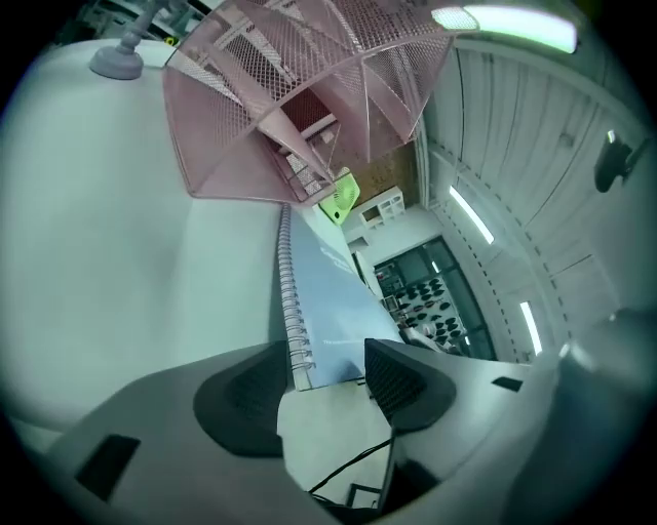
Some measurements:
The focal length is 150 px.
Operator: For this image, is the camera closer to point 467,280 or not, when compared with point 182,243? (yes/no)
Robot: No
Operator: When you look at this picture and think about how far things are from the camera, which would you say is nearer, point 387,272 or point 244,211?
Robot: Point 244,211
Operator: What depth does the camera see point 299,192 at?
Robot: 31 cm
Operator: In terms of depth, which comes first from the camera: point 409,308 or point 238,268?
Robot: Point 238,268
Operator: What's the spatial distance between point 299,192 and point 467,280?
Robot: 449 cm
